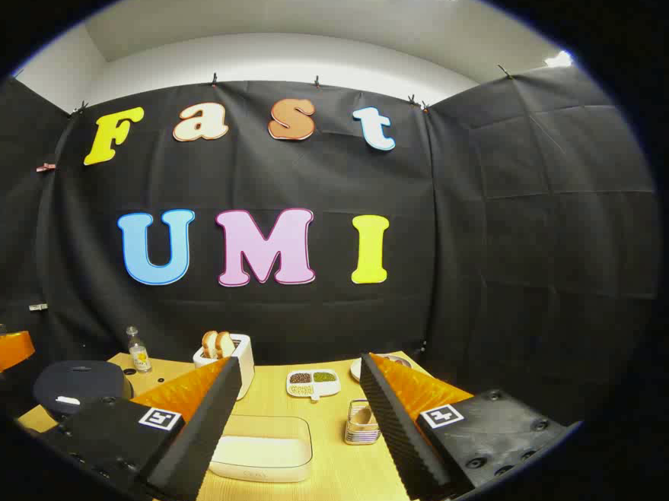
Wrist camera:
**Question:** which is deeper the point at [340, 406] or the point at [478, 376]
**Answer:** the point at [478, 376]

**Question:** Looking at this photo, is the point at [430, 113] or the point at [133, 98] farther from where the picture was taken?
**Answer:** the point at [430, 113]

**Question:** Estimate the true distance between the point at [328, 328] and the point at [133, 98]. No need to be exact.
**Answer:** 1483mm

